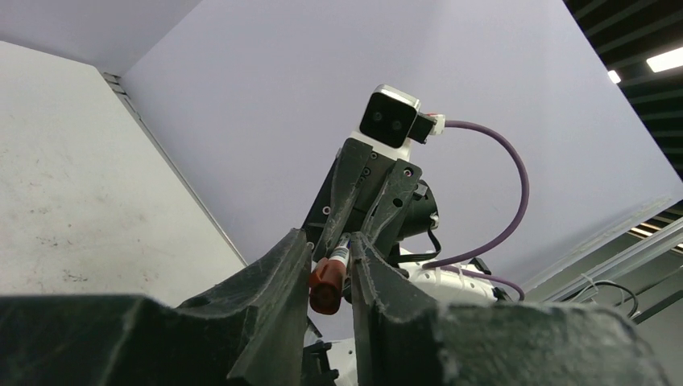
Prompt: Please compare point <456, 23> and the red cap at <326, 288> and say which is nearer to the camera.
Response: red cap at <326, 288>

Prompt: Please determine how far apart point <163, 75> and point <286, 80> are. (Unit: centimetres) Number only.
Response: 31.5

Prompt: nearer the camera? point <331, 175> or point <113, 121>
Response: point <331, 175>

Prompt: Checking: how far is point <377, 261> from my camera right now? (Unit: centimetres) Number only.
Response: 10.5

